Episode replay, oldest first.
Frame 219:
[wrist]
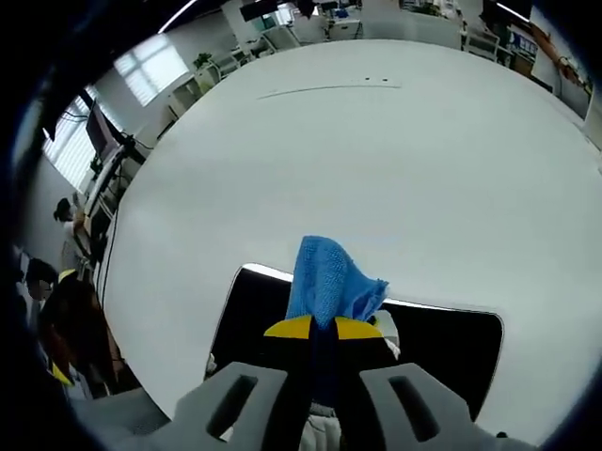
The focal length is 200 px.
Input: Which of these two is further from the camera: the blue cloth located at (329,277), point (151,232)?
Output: point (151,232)
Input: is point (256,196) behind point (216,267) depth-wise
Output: yes
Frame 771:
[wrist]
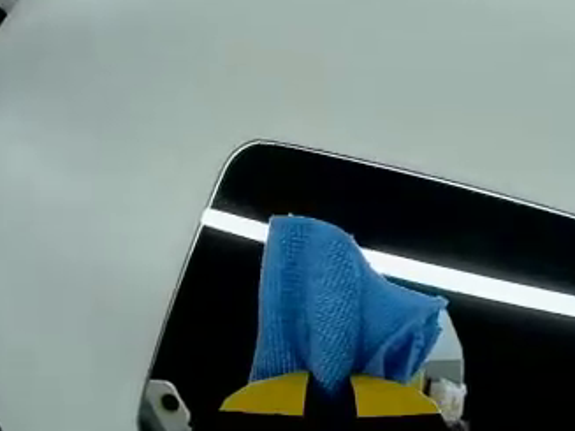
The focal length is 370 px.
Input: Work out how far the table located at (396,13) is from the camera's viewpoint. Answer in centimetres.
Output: 18 cm
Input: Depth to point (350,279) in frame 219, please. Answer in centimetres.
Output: 11 cm
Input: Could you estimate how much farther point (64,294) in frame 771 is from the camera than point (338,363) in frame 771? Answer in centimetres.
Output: 8 cm
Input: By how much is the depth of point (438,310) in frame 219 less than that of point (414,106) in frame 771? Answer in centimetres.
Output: 5 cm
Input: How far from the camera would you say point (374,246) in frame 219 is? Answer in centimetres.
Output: 15 cm
